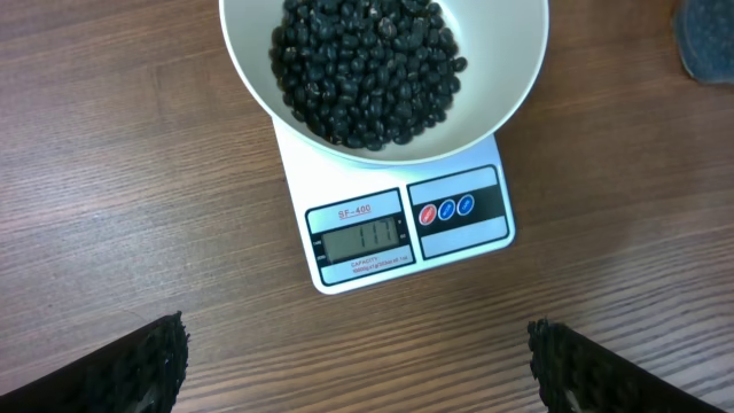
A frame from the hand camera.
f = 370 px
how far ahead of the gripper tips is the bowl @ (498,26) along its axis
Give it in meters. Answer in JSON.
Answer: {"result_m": 0.182}
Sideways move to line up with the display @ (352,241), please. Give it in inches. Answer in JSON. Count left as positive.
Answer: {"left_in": 0.4}
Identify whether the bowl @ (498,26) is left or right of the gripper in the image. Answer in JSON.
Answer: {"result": "right"}
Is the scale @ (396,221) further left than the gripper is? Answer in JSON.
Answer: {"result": false}
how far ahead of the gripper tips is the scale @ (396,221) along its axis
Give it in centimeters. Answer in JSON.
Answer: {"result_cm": 16.1}
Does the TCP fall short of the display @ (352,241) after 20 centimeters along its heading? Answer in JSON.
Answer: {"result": false}
